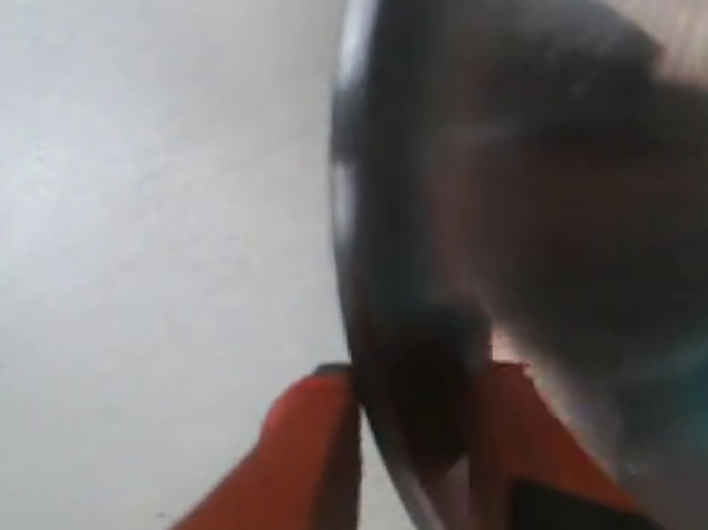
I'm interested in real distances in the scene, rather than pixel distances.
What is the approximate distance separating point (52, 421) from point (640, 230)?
0.101 m

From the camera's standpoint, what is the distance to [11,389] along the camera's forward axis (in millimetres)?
152

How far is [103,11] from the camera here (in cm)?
11.9

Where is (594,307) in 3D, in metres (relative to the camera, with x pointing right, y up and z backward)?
(0.033, -0.006, -0.120)

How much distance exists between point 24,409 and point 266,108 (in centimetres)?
6.9

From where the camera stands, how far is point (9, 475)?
161 mm

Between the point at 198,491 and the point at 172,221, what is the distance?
52 millimetres

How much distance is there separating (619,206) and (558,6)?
0.029m

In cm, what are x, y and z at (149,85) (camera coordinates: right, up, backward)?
(-2.8, 2.5, -12.4)

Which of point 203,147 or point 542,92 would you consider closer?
point 542,92

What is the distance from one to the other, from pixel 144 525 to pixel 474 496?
0.249 ft

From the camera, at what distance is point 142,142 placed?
0.420 feet

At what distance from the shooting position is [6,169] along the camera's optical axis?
0.133m

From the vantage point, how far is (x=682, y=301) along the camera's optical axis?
4.73 inches

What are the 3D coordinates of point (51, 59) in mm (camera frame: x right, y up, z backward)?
(-42, 28, -124)

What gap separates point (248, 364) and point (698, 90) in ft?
0.264

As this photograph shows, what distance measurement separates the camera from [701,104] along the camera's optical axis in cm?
10.7

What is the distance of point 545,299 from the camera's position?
119mm

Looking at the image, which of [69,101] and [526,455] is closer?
[526,455]

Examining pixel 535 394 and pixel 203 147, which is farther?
pixel 203 147

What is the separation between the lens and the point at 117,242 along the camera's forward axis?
0.137 meters
